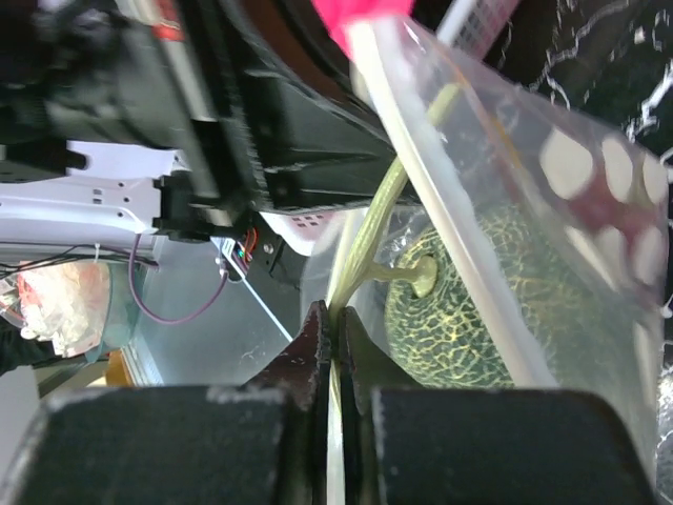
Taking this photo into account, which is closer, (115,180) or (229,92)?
(229,92)

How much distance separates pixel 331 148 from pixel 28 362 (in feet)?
5.948

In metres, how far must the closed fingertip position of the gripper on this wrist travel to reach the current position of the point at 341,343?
0.045

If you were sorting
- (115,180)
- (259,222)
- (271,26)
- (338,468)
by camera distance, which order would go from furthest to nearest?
(259,222)
(115,180)
(271,26)
(338,468)

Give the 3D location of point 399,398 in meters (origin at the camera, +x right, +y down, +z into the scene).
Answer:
(0.005, 0.011, 0.033)

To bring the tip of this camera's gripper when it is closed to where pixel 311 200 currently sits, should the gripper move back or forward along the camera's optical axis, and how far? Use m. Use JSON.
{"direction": "forward", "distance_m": 0.038}

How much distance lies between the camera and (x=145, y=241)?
0.870m

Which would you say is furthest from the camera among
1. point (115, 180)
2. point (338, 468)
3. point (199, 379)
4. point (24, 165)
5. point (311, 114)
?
point (199, 379)

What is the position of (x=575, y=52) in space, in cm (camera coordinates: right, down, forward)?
(18.2, -15.9, 31.5)

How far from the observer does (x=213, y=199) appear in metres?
0.174

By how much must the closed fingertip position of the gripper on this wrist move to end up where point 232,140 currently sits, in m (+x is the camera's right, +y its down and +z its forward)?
(-0.042, -0.066, 0.016)

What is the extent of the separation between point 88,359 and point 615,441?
3.575ft

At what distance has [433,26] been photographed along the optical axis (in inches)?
11.88

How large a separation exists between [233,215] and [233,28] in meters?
0.073

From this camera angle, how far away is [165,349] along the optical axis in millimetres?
828

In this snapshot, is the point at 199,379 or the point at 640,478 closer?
the point at 640,478

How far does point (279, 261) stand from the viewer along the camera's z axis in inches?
22.12

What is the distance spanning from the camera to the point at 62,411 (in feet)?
0.108

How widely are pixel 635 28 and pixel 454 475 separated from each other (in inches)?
14.68

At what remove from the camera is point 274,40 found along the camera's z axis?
0.141 meters

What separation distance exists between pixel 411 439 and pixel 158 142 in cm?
19.0

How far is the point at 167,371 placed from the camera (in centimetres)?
81.5

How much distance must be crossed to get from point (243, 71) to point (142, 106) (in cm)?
5.1

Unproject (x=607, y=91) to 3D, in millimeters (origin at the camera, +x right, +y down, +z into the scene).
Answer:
(196, -122, 300)

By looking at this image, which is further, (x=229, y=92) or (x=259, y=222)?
(x=259, y=222)

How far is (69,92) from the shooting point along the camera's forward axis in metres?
0.176

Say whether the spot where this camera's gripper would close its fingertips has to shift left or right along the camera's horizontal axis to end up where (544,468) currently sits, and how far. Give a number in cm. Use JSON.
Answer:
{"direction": "right", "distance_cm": 1.7}
